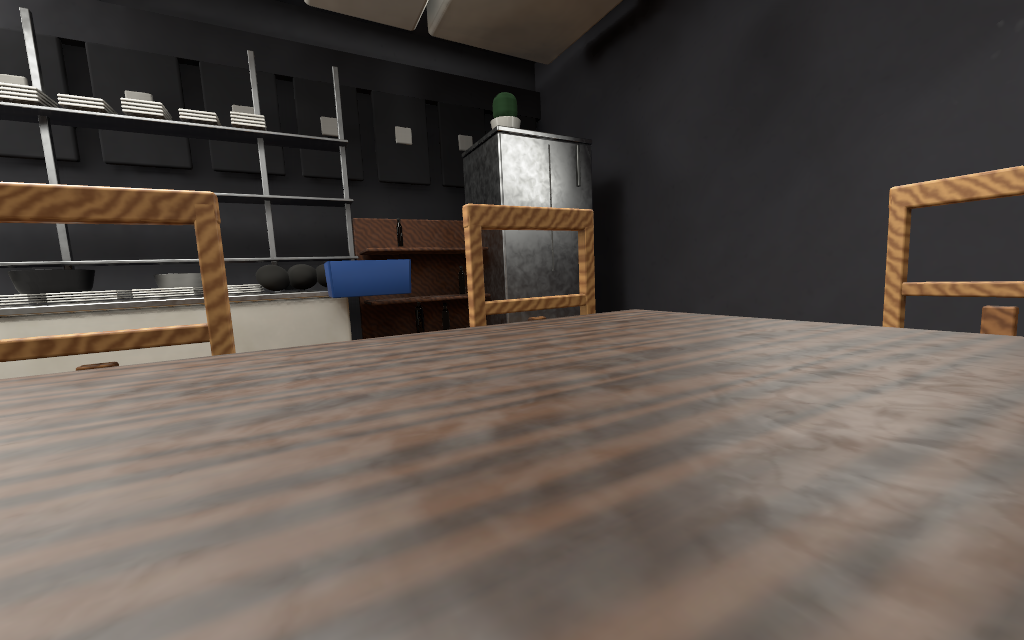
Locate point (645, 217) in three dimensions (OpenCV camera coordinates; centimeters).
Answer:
(116.5, -89.4, 347.0)

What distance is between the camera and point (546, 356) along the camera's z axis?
0.53 meters

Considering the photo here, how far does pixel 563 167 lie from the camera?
3.10m

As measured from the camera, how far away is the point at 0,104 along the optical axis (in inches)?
78.82

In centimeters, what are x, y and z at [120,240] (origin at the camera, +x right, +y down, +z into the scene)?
(-307.1, -62.4, 311.9)

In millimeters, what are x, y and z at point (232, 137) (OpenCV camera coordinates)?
(-1811, -1183, 2577)

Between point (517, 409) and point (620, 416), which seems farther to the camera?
point (517, 409)

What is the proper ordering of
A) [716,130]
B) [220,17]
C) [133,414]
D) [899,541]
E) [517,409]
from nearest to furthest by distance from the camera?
[899,541] → [517,409] → [133,414] → [716,130] → [220,17]

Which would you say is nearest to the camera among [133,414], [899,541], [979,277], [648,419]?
[899,541]

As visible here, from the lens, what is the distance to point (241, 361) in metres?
0.60

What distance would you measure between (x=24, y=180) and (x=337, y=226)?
206.7cm

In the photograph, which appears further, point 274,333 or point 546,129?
point 546,129

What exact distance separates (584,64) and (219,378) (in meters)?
4.49

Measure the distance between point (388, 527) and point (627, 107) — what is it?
13.261 feet

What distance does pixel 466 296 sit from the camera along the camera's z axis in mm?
3008

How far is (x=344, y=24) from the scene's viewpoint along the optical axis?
3743 millimetres

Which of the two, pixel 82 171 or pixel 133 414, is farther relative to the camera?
pixel 82 171

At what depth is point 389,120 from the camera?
12.746 feet

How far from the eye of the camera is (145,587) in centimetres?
14.9

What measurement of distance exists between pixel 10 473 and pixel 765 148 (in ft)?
10.65

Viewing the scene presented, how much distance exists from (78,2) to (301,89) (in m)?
1.43

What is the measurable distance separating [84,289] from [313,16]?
3.00m

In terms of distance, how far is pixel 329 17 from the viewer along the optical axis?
3.68 m
